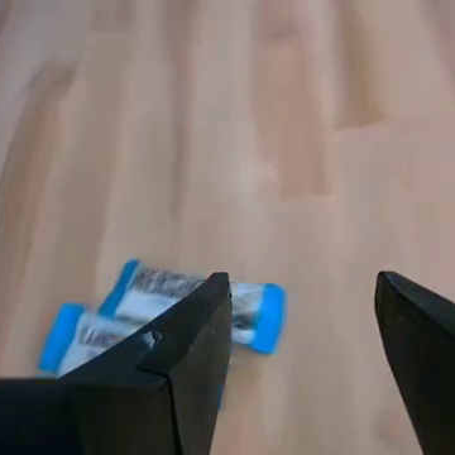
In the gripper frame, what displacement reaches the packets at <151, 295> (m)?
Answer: Left: 0.074 m, down: 0.051 m and forward: 0.088 m.
